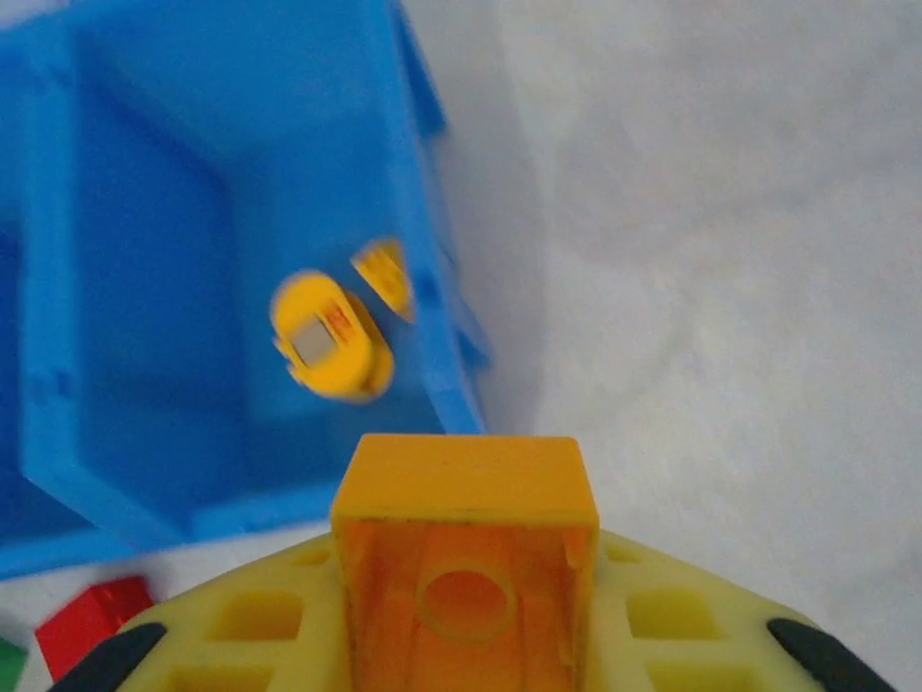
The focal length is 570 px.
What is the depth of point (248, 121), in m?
0.32
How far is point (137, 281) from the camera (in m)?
0.25
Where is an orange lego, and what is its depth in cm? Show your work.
Position in the image: (466, 541)
Endpoints: (342, 563), (594, 563)
Size in pixels = 594 - 342 = 252 px
Real size ≈ 3.0 cm
Depth = focal length * real size / size in pixels = 570 * 3.0 / 252 = 6.8 cm
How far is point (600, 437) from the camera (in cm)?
26.8
